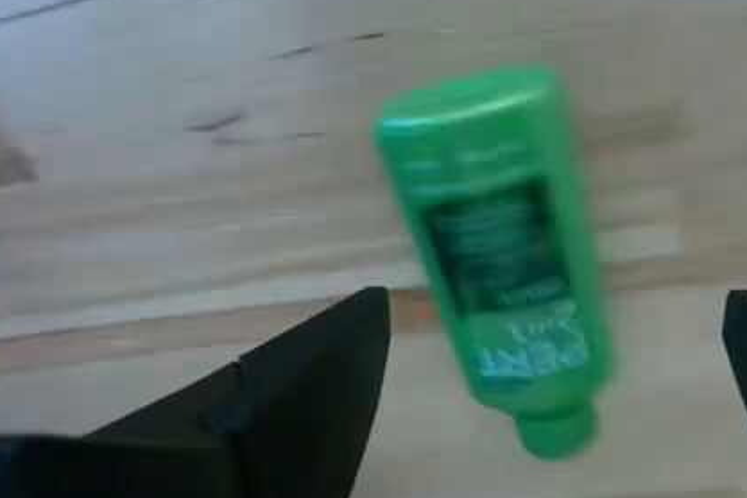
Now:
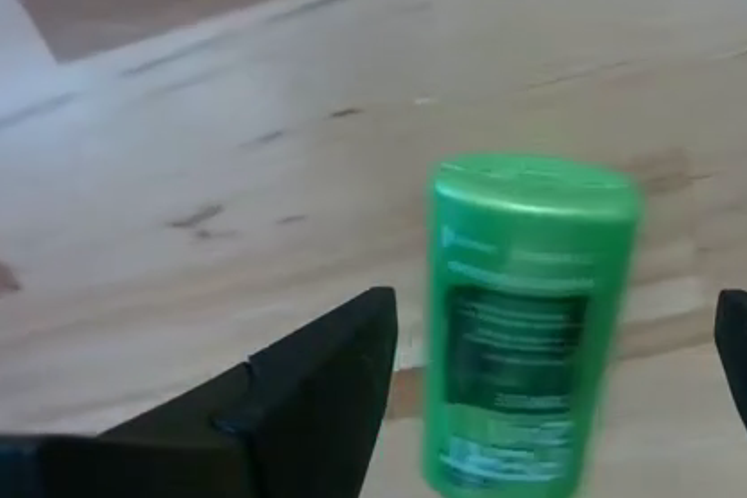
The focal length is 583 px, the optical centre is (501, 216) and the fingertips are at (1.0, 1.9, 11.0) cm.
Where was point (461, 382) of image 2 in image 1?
[466, 294]
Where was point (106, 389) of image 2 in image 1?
[112, 285]
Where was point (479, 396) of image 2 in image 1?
[487, 302]
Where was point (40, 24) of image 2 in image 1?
out of view
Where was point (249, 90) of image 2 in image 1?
[277, 7]
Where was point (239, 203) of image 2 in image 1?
[261, 112]
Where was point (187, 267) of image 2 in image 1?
[207, 170]
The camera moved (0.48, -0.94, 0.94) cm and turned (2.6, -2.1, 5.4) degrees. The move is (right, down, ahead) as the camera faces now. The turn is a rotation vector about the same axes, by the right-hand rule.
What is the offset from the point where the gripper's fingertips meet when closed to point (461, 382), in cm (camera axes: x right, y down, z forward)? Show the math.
Match in image 1: (466, 294)
Lens distortion: small
Corrected for the turn = (466, 294) rotated by (-2.6, 2.1, -5.4) degrees = (496, 323)
Disparity in y = 323 - 382 = -59 px
Pixels from centre = 323 - 216 = 107 px
Depth = (focal length * move down - pixels from centre * move ahead) / disparity = (583 * (-0.94) - 107 * 0.94) / (-59) = (-548.02 - 100.58) / (-59) = -648.6 / (-59) = 11.0 cm
Right of the camera = (x - centre x) * depth / focal length = (461 - 501) * 11.0 / 583 = -0.8 cm
Down from the camera = (y - centre y) * depth / focal length = (382 - 216) * 11.0 / 583 = 3.1 cm
Offset = (right, down, depth) - fingertips = (-0.8, 3.1, 11.0) - (1.0, 1.9, 11.0) = (-1.8, 1.2, 0.0) cm
If I closed now, would that point be between the fingertips? maybe
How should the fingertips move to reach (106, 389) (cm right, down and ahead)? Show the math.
Match in image 1: (112, 285)
Lens distortion: small
Corrected for the turn = (112, 285) rotated by (-2.6, 2.1, -5.4) degrees = (149, 345)
Disparity in y = 345 - 389 = -44 px
Pixels from centre = 345 - 216 = 129 px
Depth = (focal length * move down - pixels from centre * move ahead) / disparity = (583 * (-0.94) - 129 * 0.94) / (-44) = (-548.02 - 121.26) / (-44) = -669.28 / (-44) = 15.2 cm
Right of the camera = (x - centre x) * depth / focal length = (106 - 501) * 15.2 / 583 = -10.3 cm
Down from the camera = (y - centre y) * depth / focal length = (389 - 216) * 15.2 / 583 = 4.5 cm
Offset = (right, down, depth) - fingertips = (-10.3, 4.5, 15.2) - (1.0, 1.9, 11.0) = (-11.3, 2.6, 4.2) cm
If I closed now, would that point be between the fingertips? no
